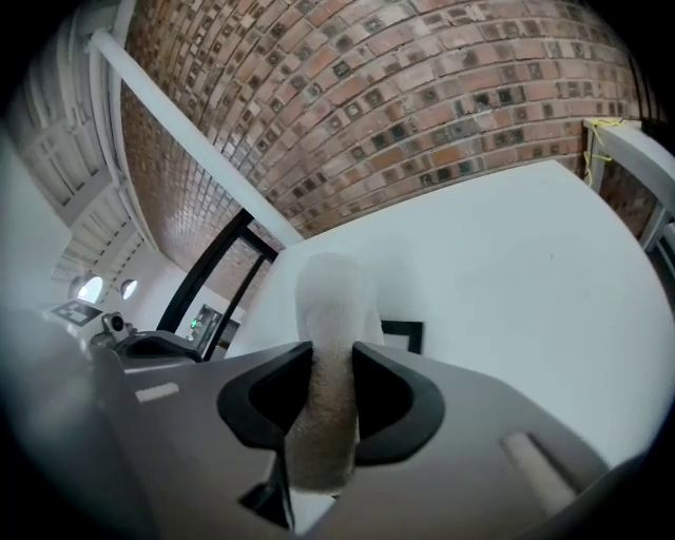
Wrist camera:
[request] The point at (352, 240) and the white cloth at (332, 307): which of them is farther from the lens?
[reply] The point at (352, 240)
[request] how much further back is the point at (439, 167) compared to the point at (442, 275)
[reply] Around 23.0 centimeters
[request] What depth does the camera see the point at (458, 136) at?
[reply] Around 30.8 centimeters
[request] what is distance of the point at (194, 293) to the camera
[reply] Around 49.9 centimeters
